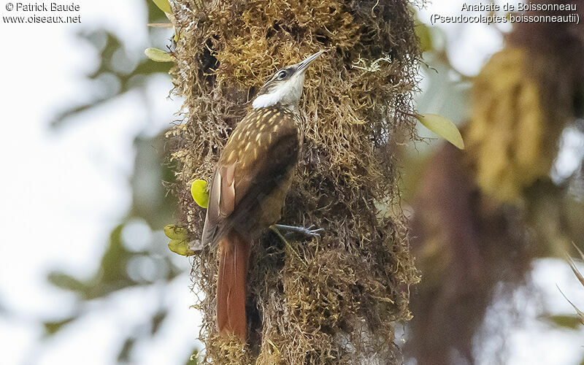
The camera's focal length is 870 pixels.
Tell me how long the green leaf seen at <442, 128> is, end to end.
42 millimetres
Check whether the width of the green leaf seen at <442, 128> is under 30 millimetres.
yes
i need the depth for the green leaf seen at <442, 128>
667 millimetres
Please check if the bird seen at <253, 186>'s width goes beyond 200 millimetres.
no
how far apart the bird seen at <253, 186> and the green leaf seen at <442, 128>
190 millimetres
